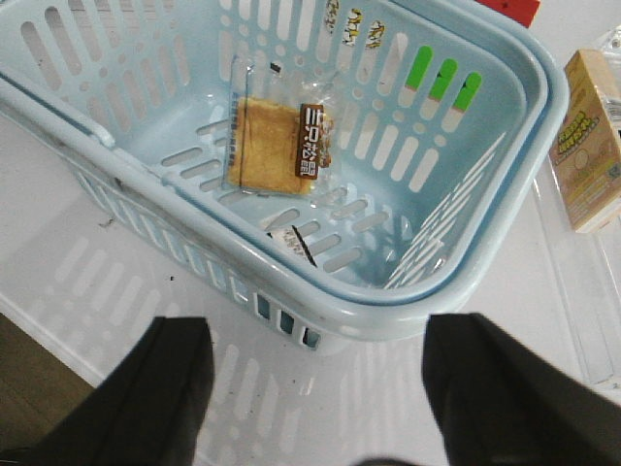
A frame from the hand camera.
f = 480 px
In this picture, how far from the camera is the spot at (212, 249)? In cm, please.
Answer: 20.9 cm
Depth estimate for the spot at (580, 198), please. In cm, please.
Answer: 43.9 cm
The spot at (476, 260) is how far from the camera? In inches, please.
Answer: 8.3 in
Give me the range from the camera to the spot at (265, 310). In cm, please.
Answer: 33.7 cm
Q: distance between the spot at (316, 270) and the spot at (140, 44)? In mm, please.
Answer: 278 mm
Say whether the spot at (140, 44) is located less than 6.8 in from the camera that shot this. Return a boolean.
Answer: false
